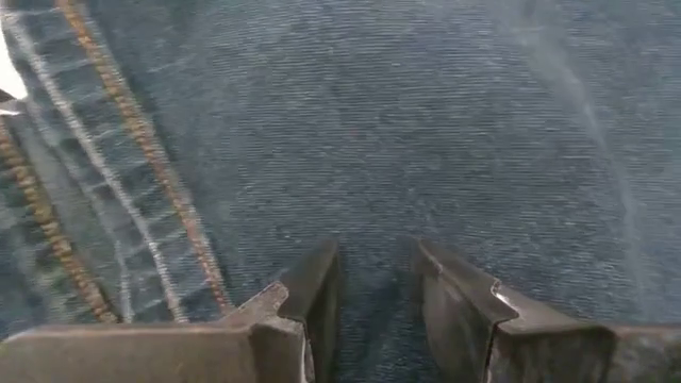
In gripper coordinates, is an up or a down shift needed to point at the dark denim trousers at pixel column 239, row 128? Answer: up
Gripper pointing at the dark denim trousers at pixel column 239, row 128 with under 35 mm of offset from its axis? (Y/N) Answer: N
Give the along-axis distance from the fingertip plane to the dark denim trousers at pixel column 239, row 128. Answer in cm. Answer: 1.7 cm
